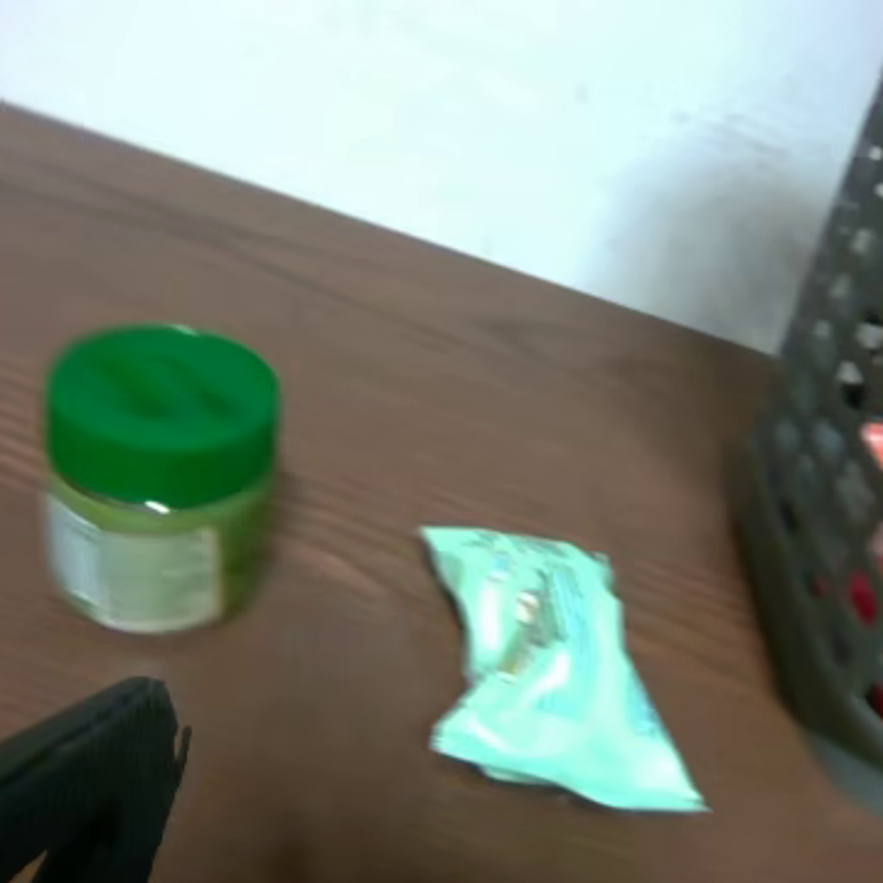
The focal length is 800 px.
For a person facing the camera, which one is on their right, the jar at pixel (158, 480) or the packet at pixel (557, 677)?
the jar
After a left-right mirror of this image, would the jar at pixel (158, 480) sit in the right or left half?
right
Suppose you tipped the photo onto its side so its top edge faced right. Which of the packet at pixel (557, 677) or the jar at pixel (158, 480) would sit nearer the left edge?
the packet
